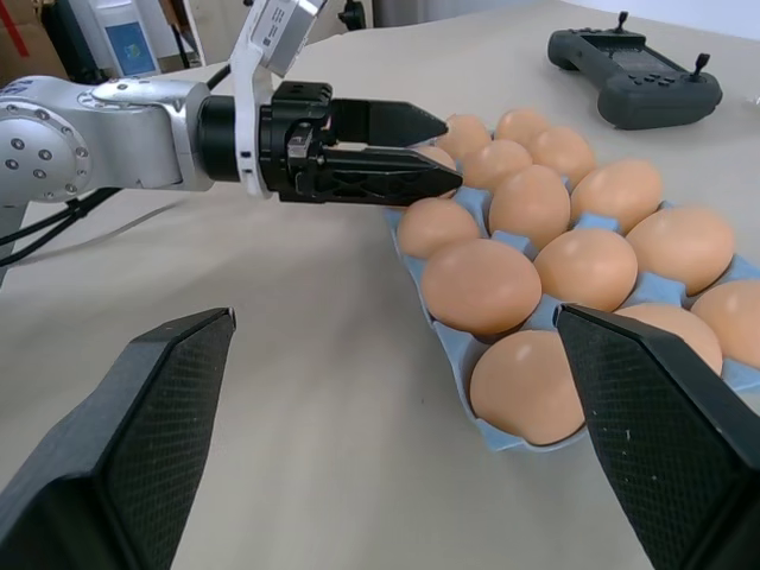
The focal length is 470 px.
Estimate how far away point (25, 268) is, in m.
0.306
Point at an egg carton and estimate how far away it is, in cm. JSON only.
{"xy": [466, 349], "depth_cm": 18.4}
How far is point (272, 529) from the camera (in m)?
0.169
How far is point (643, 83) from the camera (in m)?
0.365
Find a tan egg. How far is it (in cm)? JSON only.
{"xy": [524, 392], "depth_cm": 15.4}
